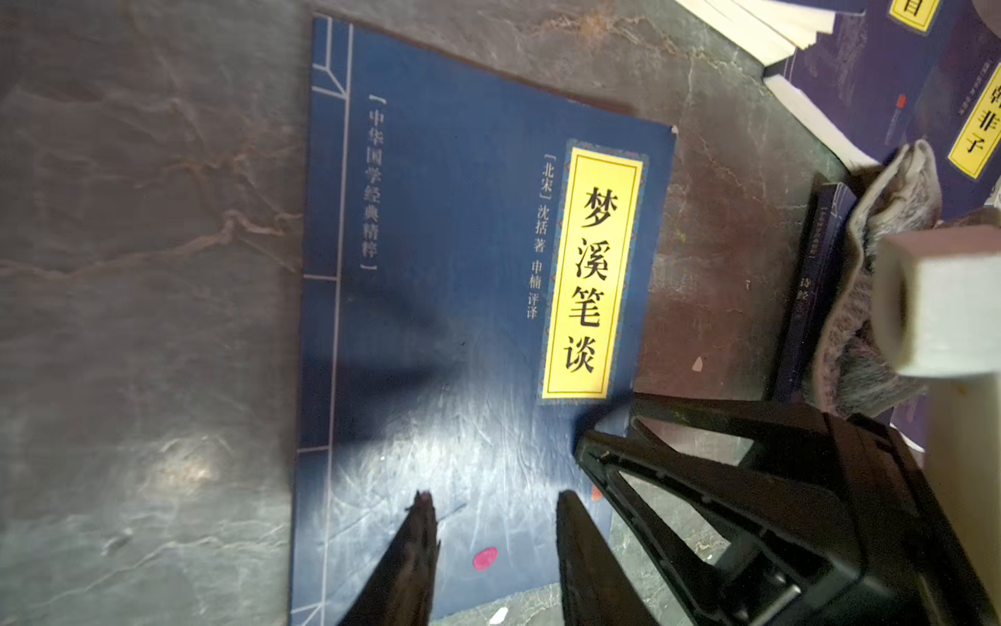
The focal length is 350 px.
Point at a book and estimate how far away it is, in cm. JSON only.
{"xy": [485, 192], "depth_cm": 13.0}
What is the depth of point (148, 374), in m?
0.10
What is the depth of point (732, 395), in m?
0.22
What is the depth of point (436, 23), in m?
0.12
